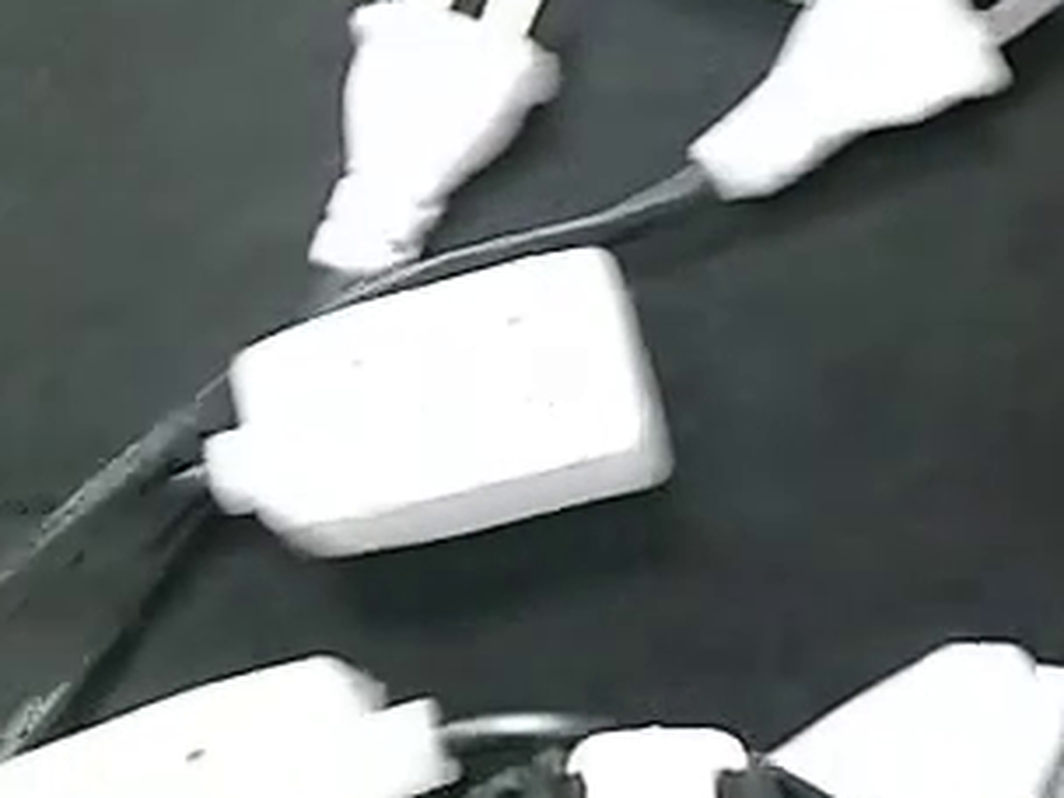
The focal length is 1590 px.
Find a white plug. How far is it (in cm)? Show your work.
Location: (442, 85)
Opposite edges: (345, 88), (521, 119)
Apparent size = sqrt((521 - 345)**2 + (119 - 88)**2) = 179 px
Actual size ~ 2.7 cm
Depth = focal length * actual size / apparent size = 1590 * 2.7 / 179 = 24.0 cm
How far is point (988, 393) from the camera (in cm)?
21.7
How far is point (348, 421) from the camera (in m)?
0.204
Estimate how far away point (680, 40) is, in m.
0.235
